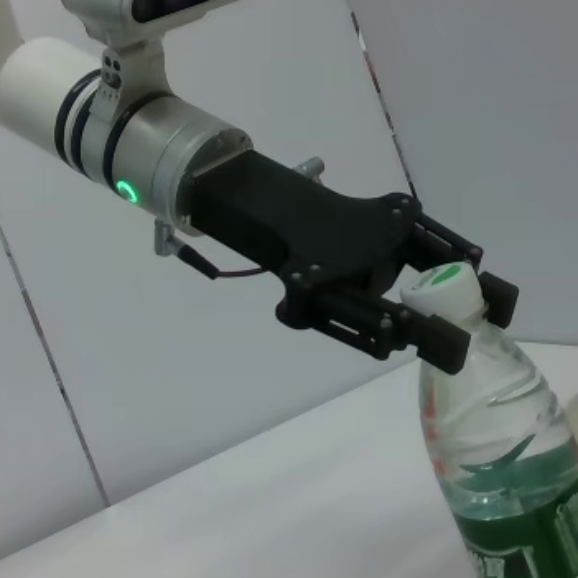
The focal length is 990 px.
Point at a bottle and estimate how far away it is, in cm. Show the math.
Pixel: (517, 478)
Edges: (440, 488), (576, 438)
Size in the image = √((576 - 440)² + (488 - 438)²) = 145 px
Real size ≈ 6.3 cm
Distance = focal length · real size / size in the image = 990 · 6.3 / 145 = 43.0 cm
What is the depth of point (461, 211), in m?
0.993
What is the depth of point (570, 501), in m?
0.411
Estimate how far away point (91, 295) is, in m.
0.948
